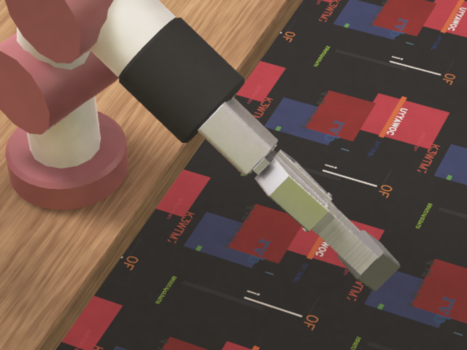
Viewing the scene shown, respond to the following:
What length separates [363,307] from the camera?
2.363m

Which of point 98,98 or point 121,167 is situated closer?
point 121,167

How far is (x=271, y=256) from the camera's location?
2.447m

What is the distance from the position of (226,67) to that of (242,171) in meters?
0.086

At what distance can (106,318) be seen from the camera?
236.5 cm

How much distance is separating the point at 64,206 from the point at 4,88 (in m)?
0.131

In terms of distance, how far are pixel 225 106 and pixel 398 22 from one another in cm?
171.7

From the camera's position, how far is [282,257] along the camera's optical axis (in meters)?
2.444

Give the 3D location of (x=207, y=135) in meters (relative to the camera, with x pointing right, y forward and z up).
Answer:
(-0.020, 1.194, 0.031)

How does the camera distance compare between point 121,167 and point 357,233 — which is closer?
point 357,233

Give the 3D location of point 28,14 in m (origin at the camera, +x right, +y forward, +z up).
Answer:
(-0.161, 1.222, 0.127)

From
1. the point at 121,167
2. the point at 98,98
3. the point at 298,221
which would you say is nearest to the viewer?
the point at 298,221

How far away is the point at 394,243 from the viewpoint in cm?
245.7

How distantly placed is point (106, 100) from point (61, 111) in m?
0.197

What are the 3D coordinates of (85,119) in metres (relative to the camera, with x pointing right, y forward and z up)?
(-0.135, 1.422, 0.051)

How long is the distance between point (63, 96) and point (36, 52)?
0.152 feet

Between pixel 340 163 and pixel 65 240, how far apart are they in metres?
1.215

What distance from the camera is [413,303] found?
7.758 ft

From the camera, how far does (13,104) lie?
1397mm

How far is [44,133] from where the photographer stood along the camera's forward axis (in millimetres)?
1421

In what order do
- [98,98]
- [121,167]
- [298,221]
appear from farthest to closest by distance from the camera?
[98,98]
[121,167]
[298,221]

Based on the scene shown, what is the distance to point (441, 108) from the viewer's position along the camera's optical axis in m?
2.687

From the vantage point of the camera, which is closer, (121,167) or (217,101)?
(217,101)
